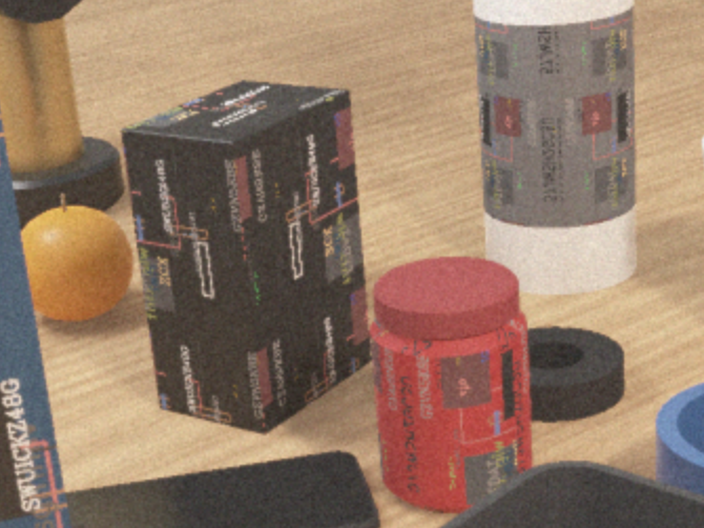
Tell me the distance from the camera to pixel (55, 310).
It's 88.6 cm away.

What's the range from the camera to pixel (301, 93)?
About 77.0 cm.

What's the z-distance of pixel (688, 280) from the camera?
It's 89.2 cm away.

If I'm looking through this camera, how far away is the phone seen at (230, 510)?
Looks like 66.9 cm.

Quick check: how far is pixel (55, 310) from the phone seen at (230, 510)?
They're about 25.9 cm apart.

Depth estimate for pixel (223, 518), please.
It's roughly 66.3 cm from the lens.

